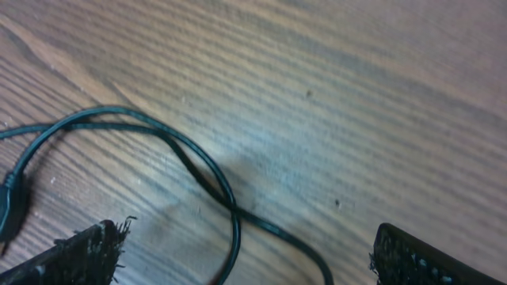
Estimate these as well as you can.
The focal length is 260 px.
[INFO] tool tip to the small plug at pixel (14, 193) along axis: 3.8 cm
